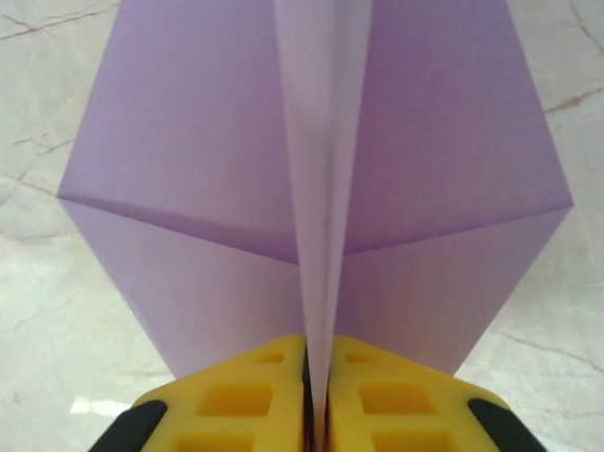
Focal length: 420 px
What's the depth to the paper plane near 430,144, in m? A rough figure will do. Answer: Its depth is about 0.09 m.
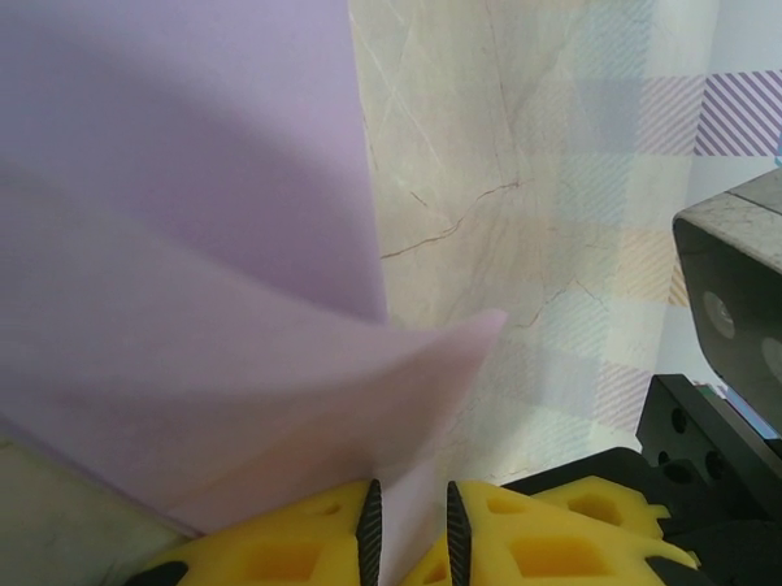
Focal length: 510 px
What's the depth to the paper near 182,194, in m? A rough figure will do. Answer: Its depth is about 0.06 m.
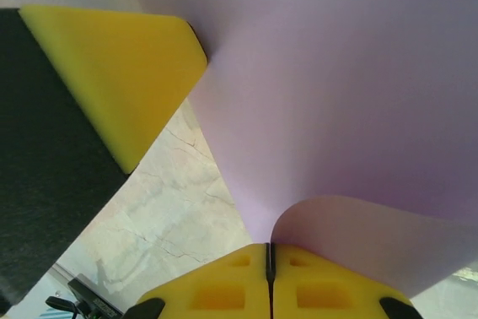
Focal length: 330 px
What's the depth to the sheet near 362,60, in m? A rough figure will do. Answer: Its depth is about 0.07 m.
